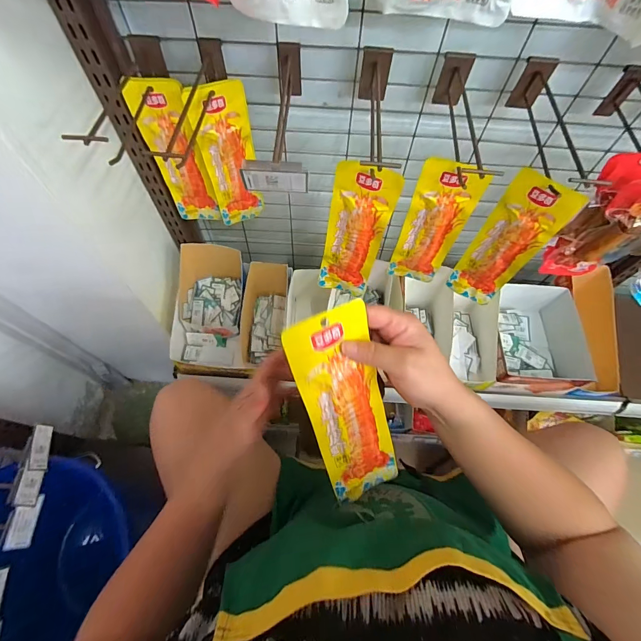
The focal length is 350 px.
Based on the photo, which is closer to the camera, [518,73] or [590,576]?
[590,576]

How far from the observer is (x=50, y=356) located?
78.7cm

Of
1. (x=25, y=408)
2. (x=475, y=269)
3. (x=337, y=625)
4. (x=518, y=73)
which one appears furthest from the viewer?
(x=25, y=408)

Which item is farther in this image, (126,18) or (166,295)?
(166,295)

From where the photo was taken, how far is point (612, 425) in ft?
2.706

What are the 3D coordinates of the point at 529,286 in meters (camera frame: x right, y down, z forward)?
(0.464, -0.076, 0.776)

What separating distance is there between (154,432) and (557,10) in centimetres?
69.2

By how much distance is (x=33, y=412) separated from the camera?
780mm

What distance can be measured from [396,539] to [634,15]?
495 mm

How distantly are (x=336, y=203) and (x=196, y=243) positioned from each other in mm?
374

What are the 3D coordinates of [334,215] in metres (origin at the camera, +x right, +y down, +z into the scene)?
(0.017, -0.132, 0.438)

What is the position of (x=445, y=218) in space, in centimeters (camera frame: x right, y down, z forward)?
(15.8, -12.9, 44.2)

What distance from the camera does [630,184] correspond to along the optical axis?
1.250ft

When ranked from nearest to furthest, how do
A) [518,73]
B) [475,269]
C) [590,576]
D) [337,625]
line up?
[337,625] < [590,576] < [518,73] < [475,269]

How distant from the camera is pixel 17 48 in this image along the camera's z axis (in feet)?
1.067

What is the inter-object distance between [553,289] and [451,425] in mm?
584

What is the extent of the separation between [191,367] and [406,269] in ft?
1.445

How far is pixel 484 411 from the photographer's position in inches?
11.92

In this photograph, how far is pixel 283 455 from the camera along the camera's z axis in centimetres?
60.5

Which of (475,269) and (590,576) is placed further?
(475,269)

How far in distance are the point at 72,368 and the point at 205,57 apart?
30.61 inches

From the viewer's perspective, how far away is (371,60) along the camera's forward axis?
0.414m

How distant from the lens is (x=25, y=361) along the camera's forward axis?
73.5 centimetres
